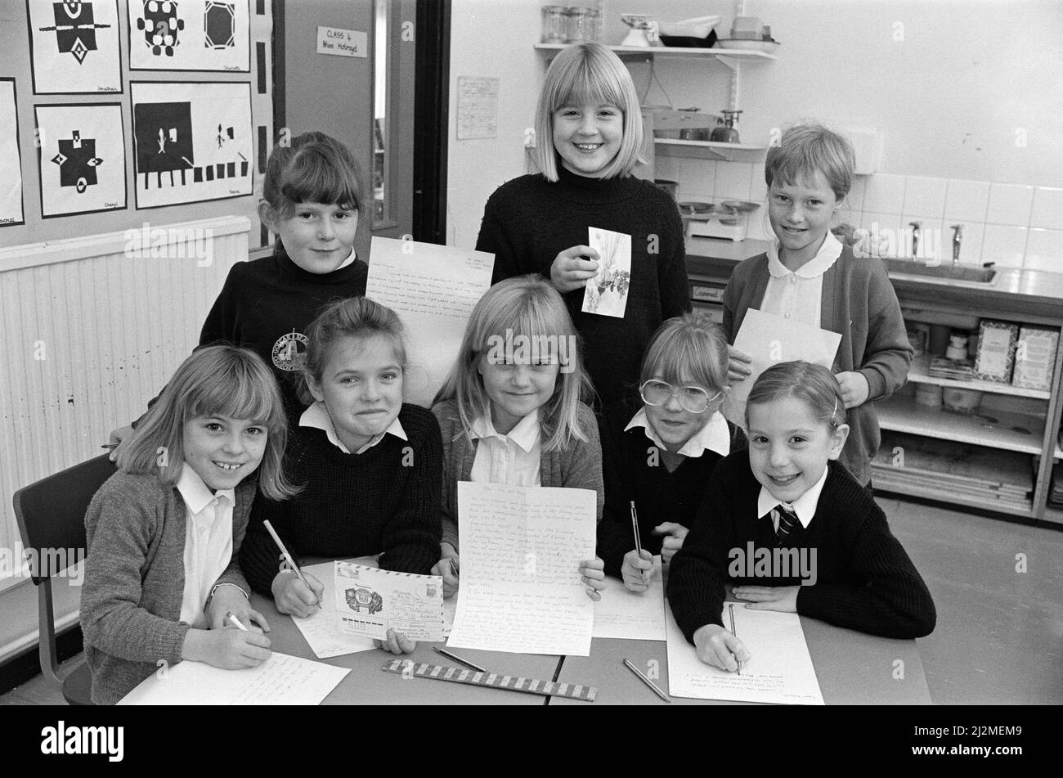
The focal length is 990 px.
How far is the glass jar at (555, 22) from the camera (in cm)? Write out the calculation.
Opposite edges: (555, 4), (554, 44)
Physical size across the view: about 18.0 cm
Size in the image = sqrt((555 - 554)^2 + (44 - 4)^2) = 40 px
Depth = focal length * physical size / size in the image = 990 * 18.0 / 40 = 445.5 cm
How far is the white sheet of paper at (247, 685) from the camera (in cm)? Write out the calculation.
Opposite edges: (118, 702), (349, 670)
Physical size across the view: about 30.3 cm
Size in the image = sqrt((349 - 118)^2 + (702 - 670)^2) = 233 px
Depth = focal length * physical size / size in the image = 990 * 30.3 / 233 = 128.7 cm
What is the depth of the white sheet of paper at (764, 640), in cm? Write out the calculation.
Opposite edges: (666, 653), (811, 657)
Physical size across the view: about 20.2 cm
Size in the image = sqrt((811 - 666)^2 + (657 - 653)^2) = 145 px
Depth = focal length * physical size / size in the image = 990 * 20.2 / 145 = 137.9 cm
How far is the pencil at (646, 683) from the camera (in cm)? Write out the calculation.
Opposite edges: (622, 660), (670, 702)
Physical size across the view: about 8.6 cm
Size in the image = sqrt((670 - 622)^2 + (702 - 660)^2) = 64 px
Depth = focal length * physical size / size in the image = 990 * 8.6 / 64 = 133.0 cm
